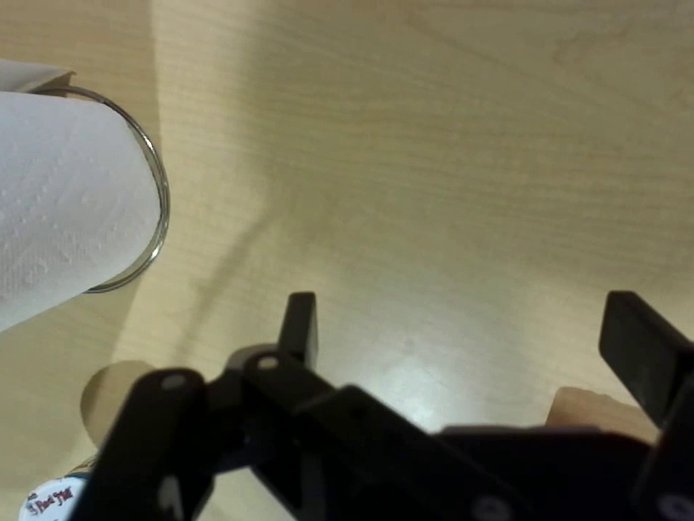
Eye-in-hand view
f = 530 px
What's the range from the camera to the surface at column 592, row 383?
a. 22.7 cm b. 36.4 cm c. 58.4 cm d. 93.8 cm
b
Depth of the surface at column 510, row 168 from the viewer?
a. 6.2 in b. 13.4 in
b
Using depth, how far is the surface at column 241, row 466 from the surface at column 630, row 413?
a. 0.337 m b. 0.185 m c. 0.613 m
a
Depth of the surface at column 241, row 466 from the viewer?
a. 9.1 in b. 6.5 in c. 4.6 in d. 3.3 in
c
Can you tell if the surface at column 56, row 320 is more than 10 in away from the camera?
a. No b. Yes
b
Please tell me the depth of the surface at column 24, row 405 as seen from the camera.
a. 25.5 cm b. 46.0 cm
b
